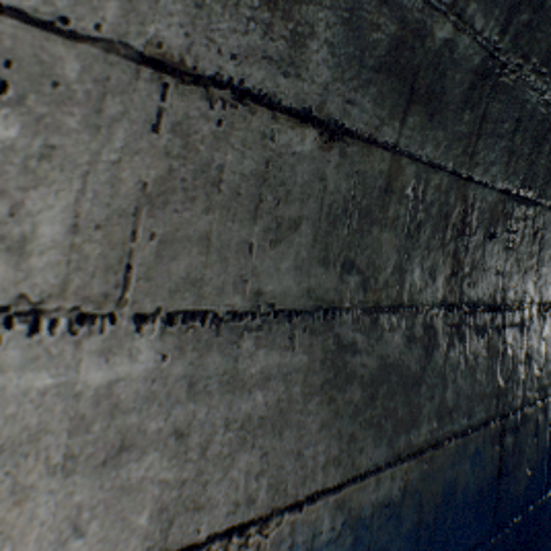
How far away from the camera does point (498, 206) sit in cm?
181

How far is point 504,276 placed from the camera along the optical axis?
1.92 meters

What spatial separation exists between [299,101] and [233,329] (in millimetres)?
382

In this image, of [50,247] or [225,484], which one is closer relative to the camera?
[50,247]

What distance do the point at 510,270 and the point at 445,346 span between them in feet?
1.50

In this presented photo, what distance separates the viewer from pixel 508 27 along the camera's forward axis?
148 centimetres

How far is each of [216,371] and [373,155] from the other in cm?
51

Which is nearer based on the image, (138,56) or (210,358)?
(138,56)

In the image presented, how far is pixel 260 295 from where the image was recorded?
3.68 feet

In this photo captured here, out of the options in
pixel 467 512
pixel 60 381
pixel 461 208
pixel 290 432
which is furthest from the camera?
pixel 467 512

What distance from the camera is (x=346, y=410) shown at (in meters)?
1.35

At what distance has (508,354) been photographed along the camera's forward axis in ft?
6.56

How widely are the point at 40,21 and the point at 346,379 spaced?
0.85 metres

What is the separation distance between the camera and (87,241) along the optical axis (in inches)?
34.6

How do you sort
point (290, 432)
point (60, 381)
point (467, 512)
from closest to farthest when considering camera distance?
point (60, 381) < point (290, 432) < point (467, 512)

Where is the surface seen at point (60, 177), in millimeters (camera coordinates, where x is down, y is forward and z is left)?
(-121, 835, 239)

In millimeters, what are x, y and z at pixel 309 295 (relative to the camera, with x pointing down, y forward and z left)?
(29, 1219, -70)

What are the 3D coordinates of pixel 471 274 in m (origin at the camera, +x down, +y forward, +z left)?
(0.00, 1.74, -0.53)

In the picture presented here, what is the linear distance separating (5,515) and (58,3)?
57 centimetres

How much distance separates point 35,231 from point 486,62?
112 cm

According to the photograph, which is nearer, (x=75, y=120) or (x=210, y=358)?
(x=75, y=120)

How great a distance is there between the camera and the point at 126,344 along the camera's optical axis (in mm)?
947

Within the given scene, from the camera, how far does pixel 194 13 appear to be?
2.95 ft
